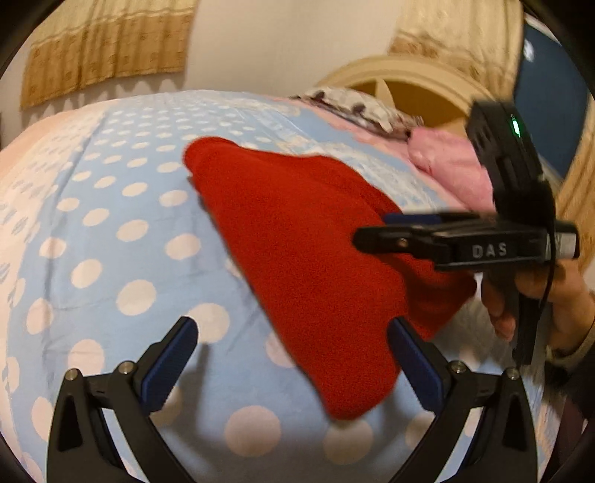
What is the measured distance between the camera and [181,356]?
87 millimetres

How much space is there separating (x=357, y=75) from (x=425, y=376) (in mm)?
1656

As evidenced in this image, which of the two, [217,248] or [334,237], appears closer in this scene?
[334,237]

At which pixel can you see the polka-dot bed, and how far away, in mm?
[111, 230], 154 mm

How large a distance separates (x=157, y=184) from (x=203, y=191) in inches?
3.10

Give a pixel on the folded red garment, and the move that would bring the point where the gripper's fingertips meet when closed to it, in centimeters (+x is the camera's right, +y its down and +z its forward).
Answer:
(305,260), offset (0.9, -3.1, 0.7)

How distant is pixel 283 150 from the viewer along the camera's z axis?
1.214 ft

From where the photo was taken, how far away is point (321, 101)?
1019mm

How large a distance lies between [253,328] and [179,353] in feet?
0.196

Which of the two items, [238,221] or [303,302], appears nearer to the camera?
[303,302]

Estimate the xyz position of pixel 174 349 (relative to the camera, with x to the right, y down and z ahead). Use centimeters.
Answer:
(-4.9, 4.0, 8.1)

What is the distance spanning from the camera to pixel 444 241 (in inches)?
4.01

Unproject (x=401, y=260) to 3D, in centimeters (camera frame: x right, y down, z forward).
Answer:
(8.2, 0.5, 15.6)

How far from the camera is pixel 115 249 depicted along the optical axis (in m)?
0.143

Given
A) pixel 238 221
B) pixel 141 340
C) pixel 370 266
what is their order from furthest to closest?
pixel 238 221
pixel 370 266
pixel 141 340

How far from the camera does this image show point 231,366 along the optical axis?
117 mm

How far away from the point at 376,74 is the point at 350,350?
1.547 meters

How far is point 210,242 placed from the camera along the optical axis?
0.578 ft

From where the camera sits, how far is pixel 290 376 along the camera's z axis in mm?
122
